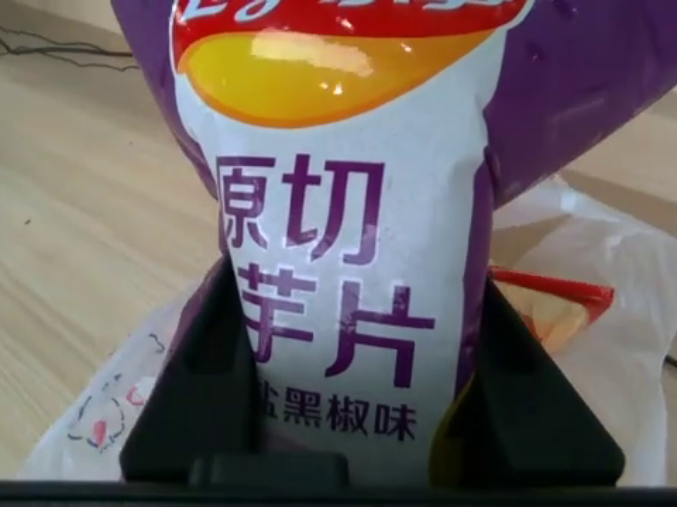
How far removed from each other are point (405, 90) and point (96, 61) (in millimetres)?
721

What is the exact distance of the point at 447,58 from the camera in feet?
0.22

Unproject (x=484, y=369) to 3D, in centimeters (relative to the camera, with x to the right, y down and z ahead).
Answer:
(2.4, 2.0, 7.9)

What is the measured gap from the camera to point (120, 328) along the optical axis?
36.3cm

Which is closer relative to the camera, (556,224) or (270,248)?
(270,248)

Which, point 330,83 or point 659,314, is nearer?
point 330,83

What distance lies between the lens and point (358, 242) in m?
0.07

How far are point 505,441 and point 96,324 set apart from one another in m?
0.38

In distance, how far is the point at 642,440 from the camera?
22.5cm

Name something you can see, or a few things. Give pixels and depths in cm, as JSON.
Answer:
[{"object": "shopping bag", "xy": [130, 402], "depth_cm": 20.6}, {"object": "purple chip bag", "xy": [347, 268], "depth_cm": 6.9}]

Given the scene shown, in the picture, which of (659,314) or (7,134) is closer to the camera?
(659,314)

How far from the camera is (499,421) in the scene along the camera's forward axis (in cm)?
7.0

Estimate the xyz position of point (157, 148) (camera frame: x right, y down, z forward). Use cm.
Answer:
(-20.8, -12.0, 50.9)

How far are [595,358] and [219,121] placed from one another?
0.27 meters

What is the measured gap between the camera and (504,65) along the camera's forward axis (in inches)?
2.73

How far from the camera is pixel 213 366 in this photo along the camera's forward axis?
3.04 inches

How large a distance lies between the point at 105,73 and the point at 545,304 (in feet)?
2.07

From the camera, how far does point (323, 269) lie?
0.07 meters
